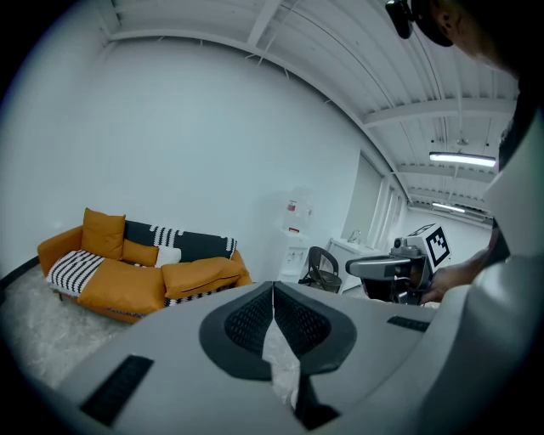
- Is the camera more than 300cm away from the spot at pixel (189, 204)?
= No.
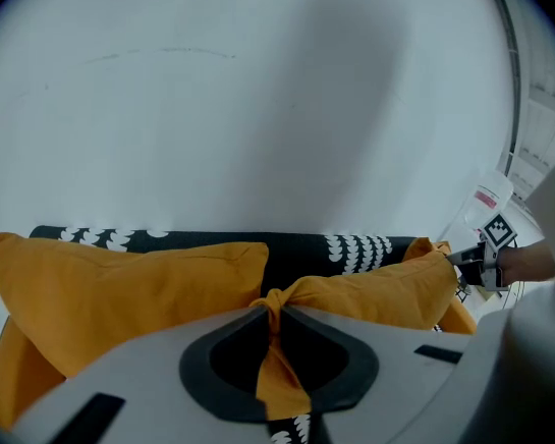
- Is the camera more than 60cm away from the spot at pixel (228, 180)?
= No.
